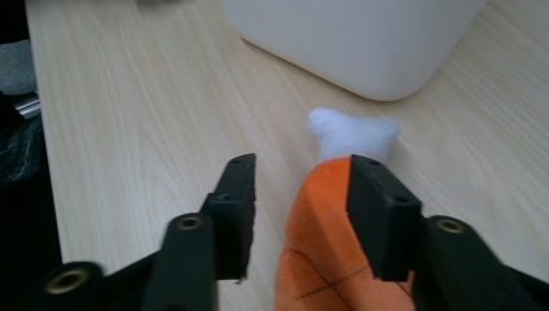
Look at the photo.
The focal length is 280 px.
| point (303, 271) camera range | 117 mm |
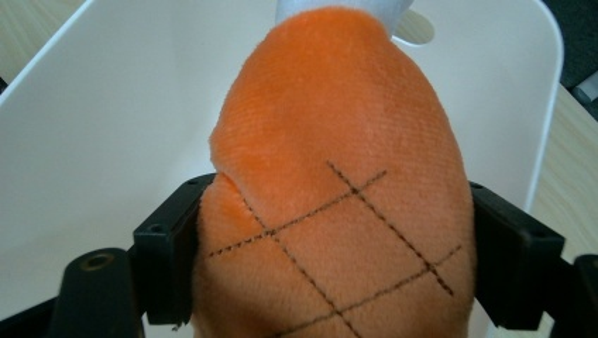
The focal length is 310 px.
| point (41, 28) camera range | 278 mm |
